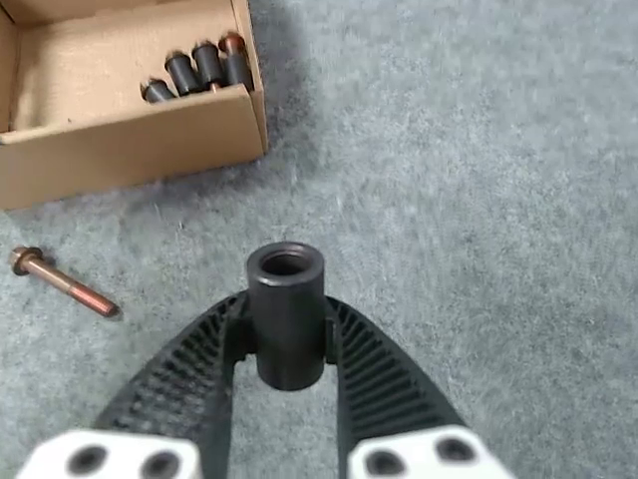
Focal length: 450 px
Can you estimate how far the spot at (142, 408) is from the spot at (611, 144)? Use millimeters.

311

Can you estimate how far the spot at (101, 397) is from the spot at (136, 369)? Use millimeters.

23

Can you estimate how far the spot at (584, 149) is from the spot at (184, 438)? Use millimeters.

297

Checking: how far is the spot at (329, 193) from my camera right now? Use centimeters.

28.9

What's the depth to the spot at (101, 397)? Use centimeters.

25.4

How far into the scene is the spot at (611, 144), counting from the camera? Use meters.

0.286

